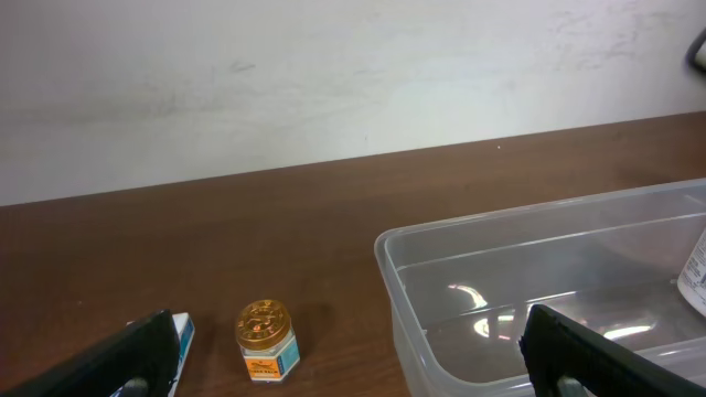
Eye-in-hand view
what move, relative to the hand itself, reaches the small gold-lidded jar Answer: 6.0 centimeters left; 12.1 centimeters down; 10.9 centimeters forward
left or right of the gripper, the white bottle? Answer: right
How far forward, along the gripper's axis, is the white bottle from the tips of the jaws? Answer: 17.3 centimeters
